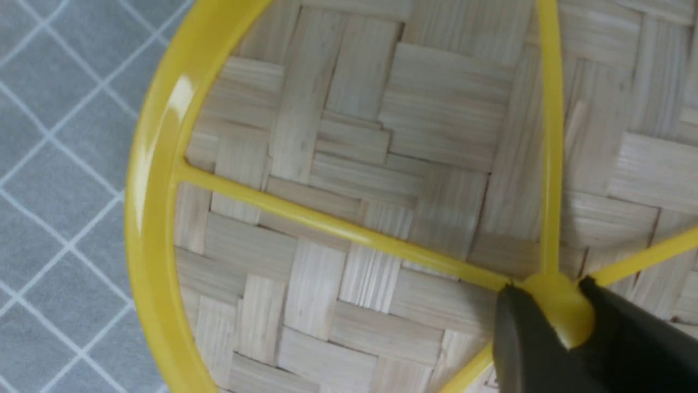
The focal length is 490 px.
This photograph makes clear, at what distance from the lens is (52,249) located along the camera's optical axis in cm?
28.0

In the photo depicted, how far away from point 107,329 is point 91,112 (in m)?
0.12

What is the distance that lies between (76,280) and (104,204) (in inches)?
1.79

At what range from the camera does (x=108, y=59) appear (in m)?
0.29

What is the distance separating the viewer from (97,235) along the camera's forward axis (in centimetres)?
28.2

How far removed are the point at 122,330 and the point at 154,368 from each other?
0.094 feet

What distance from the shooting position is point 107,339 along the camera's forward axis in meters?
0.28

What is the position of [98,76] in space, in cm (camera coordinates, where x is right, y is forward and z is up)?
(-15.2, 29.0, 7.5)

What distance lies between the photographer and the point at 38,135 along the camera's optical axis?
0.28 m

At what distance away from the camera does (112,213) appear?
0.28 m

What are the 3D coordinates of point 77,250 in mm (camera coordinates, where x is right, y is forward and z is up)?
(-159, 281, -25)

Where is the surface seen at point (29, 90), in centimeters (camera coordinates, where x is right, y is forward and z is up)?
(-19.1, 28.8, 6.6)

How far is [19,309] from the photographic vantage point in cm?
27.8

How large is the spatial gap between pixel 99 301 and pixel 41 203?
64mm

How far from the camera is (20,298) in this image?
278 mm

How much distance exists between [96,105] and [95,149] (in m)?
0.03

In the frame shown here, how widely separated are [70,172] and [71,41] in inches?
3.06

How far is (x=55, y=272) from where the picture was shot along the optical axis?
28.0cm
